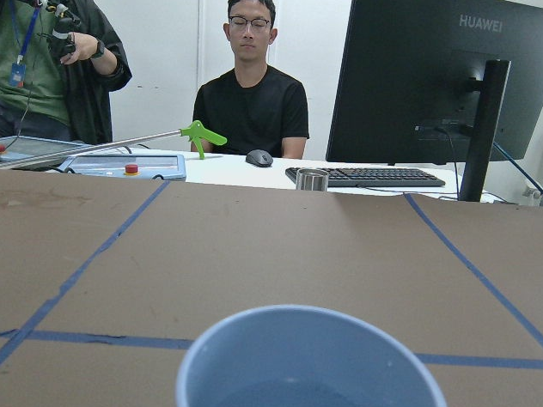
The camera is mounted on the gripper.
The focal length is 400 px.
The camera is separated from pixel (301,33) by 242.0 cm.
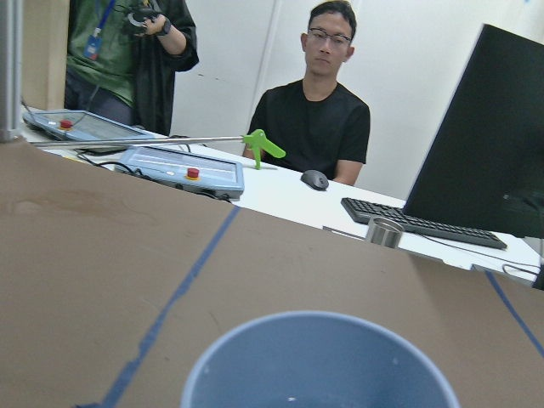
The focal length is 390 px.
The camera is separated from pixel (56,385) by 27.0 cm.
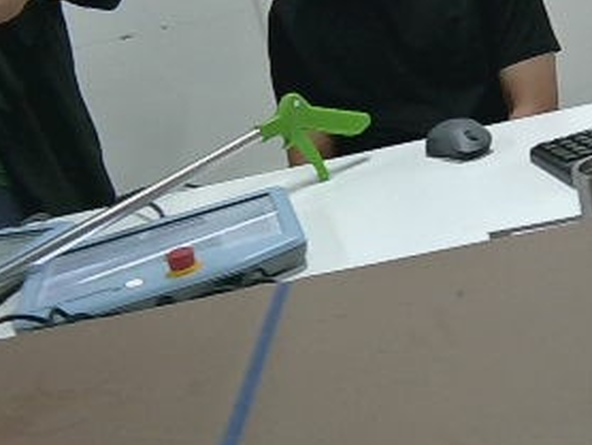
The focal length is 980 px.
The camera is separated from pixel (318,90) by 160.7 cm.
